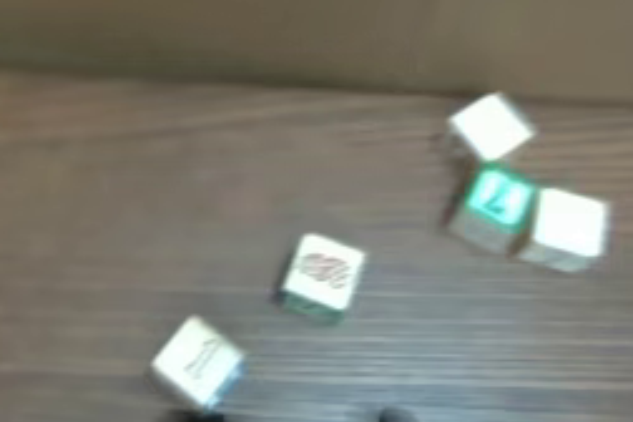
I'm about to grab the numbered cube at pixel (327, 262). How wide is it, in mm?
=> 30 millimetres.
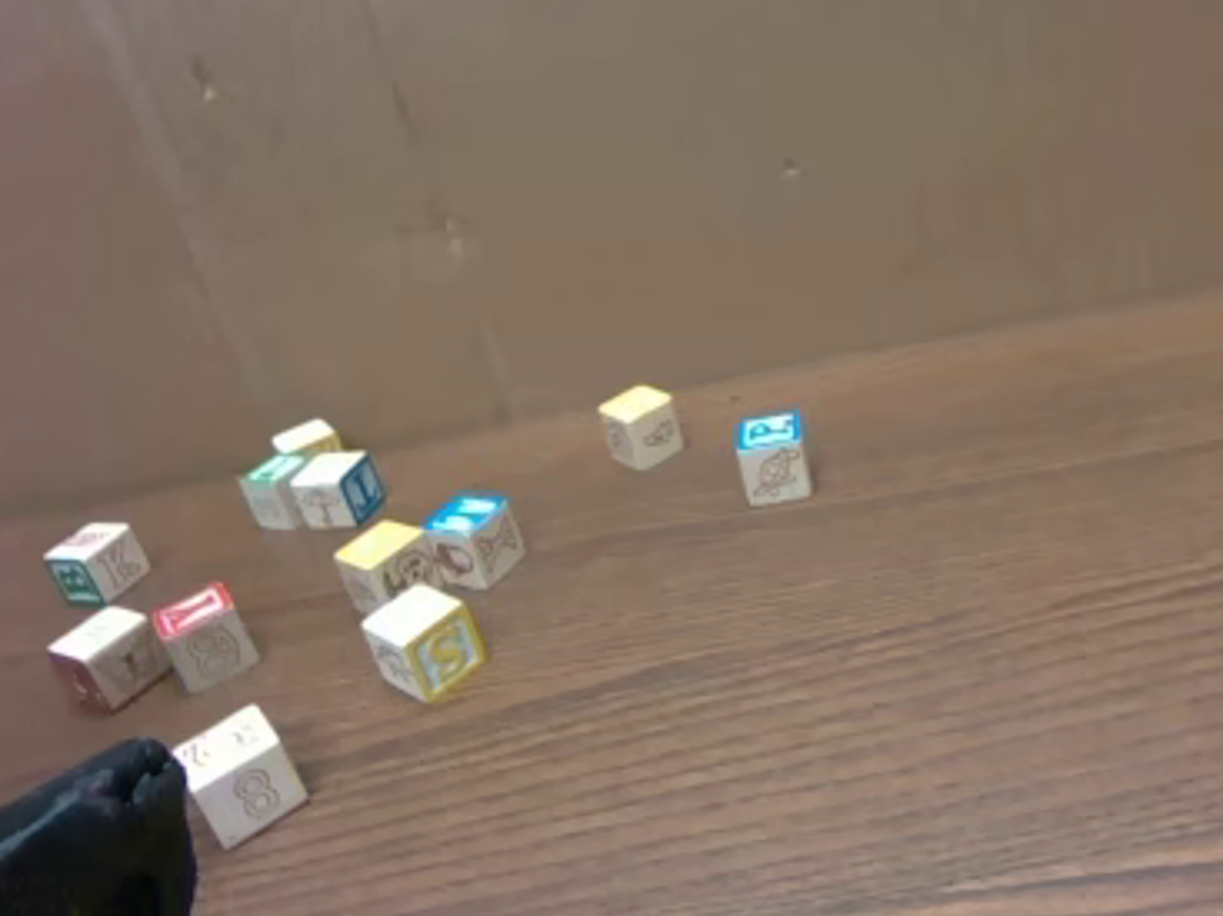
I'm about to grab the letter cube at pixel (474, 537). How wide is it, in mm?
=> 36 millimetres.
